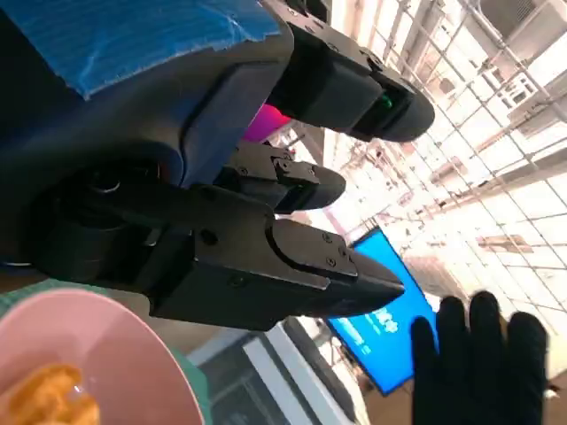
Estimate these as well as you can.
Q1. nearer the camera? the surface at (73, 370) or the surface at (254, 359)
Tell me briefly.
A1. The surface at (73, 370), it seems.

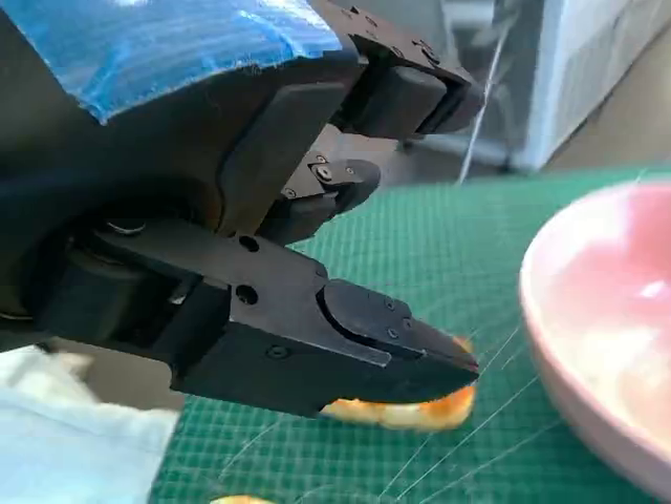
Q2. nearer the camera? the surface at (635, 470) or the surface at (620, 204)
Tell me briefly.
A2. The surface at (635, 470), it seems.

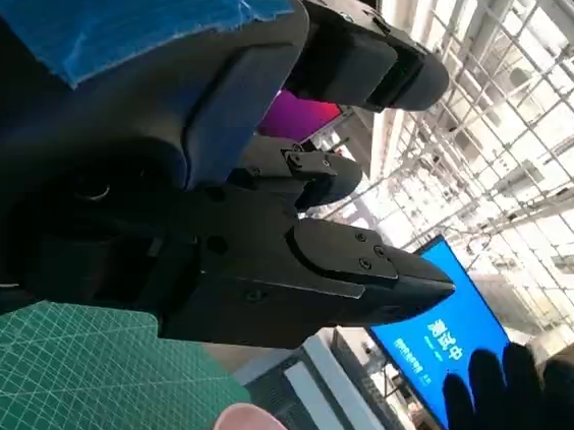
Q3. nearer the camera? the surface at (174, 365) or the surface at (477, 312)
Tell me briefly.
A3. The surface at (174, 365), it seems.

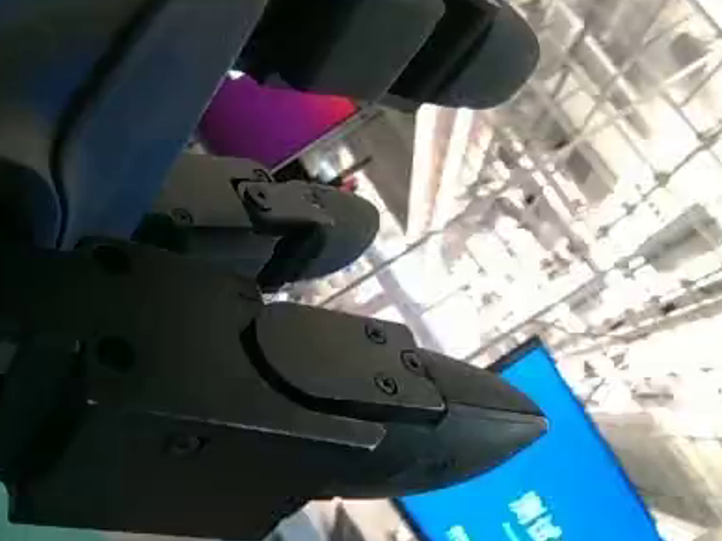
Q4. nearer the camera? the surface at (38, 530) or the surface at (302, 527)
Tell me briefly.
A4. The surface at (38, 530), it seems.

